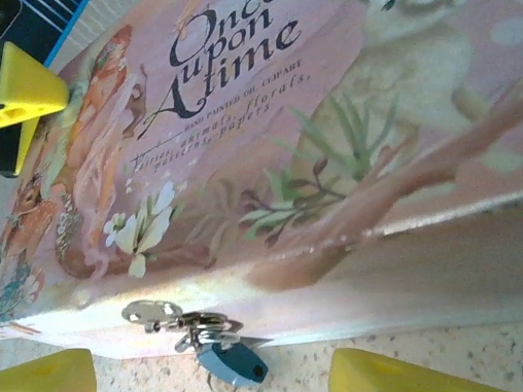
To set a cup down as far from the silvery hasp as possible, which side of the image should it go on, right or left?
right
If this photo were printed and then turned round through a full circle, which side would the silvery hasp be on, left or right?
left
